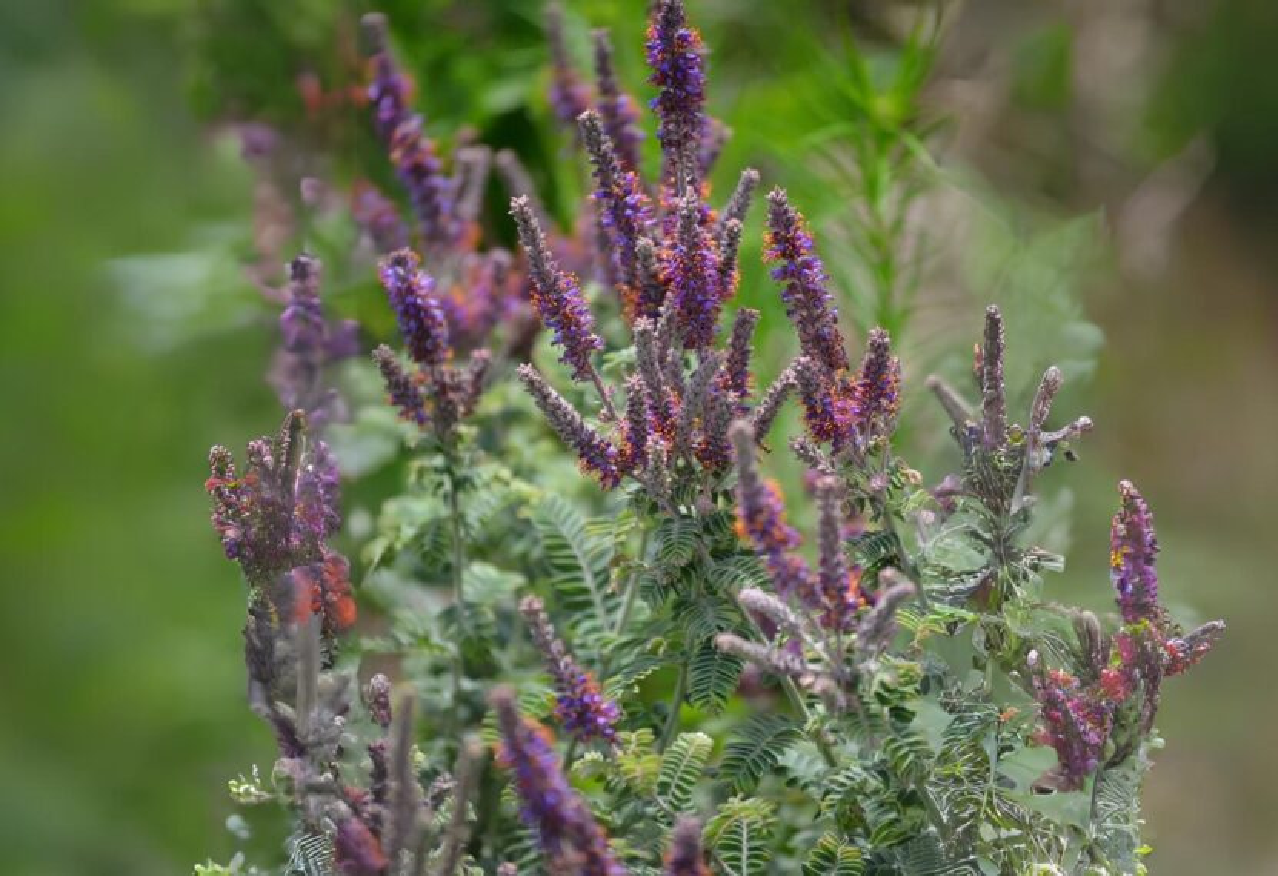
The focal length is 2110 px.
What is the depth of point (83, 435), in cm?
98.3
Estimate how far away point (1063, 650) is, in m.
0.767
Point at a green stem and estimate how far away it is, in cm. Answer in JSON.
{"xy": [457, 570], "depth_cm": 89.4}
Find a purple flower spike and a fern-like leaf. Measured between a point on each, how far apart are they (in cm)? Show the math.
Purple flower spike: at (408, 142), depth ≈ 96.5 cm
Fern-like leaf: at (577, 566), depth ≈ 91.7 cm
Gap across the image ≈ 20.7 cm
Depth gap = 96.5 - 91.7 = 4.8 cm
Straight-line distance = sqrt(gap across the image^2 + depth gap^2) = sqrt(20.7^2 + 4.8^2) = 21.2 cm
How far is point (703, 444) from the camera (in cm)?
75.7
